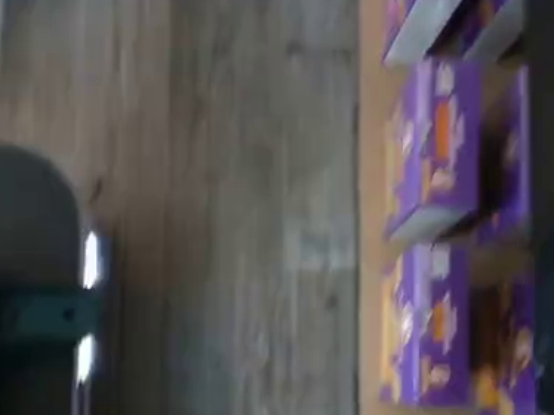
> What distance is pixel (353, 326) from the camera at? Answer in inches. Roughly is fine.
40 inches
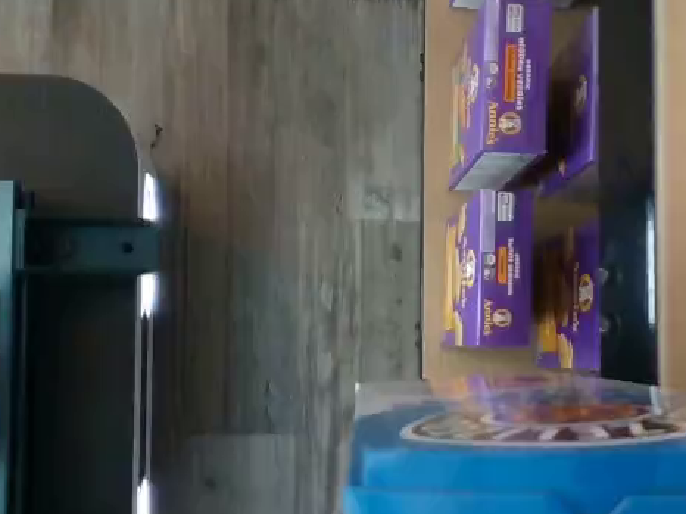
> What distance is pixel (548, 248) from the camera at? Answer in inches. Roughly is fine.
36 inches
